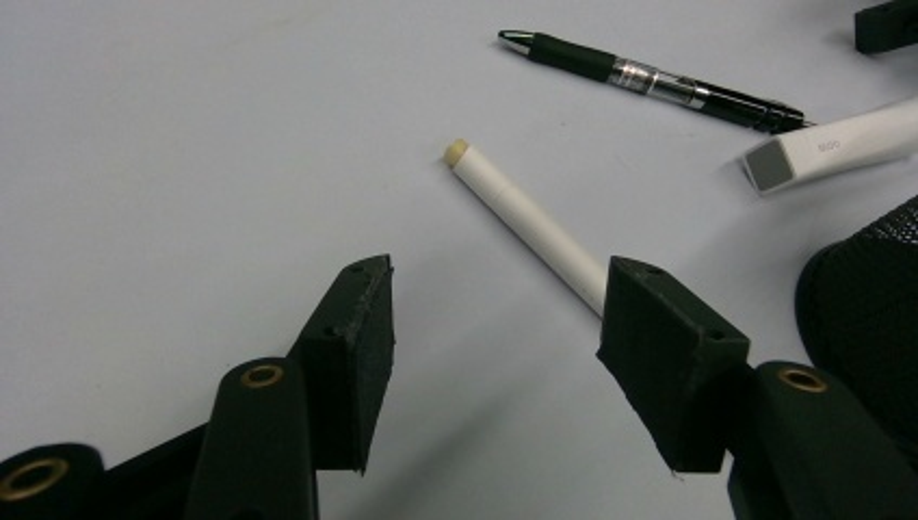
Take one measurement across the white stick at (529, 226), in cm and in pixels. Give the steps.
Real size ~ 1.3 cm
Endpoints: (519, 237), (545, 210)
Size in pixels = sqrt((545 - 519)**2 + (237 - 210)**2) = 37 px
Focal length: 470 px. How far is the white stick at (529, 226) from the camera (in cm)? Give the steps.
Distance = focal length * real size / size in pixels = 470 * 1.3 / 37 = 16.5 cm
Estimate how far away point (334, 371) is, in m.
0.071
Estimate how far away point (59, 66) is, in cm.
19.6
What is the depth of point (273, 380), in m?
0.068
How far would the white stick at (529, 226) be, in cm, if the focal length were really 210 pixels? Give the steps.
Distance = focal length * real size / size in pixels = 210 * 1.3 / 37 = 7.4 cm
